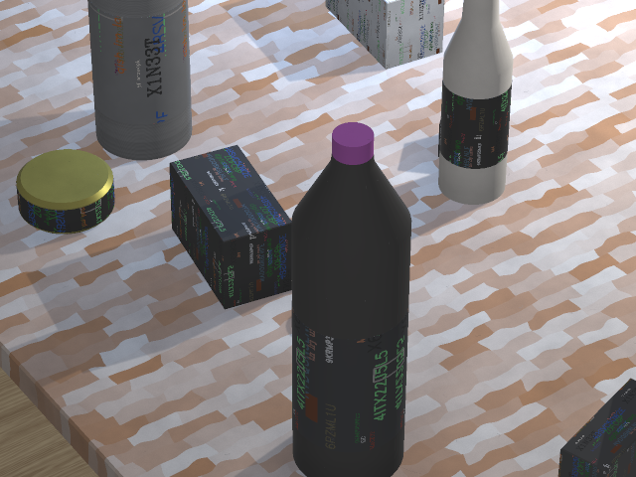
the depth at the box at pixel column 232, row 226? The camera is 7.0 feet from the box at pixel column 232, row 226.
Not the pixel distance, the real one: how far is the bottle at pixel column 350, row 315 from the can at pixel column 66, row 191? Roughly 1.4 feet.
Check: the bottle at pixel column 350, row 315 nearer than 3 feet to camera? no
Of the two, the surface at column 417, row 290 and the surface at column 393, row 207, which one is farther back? the surface at column 417, row 290
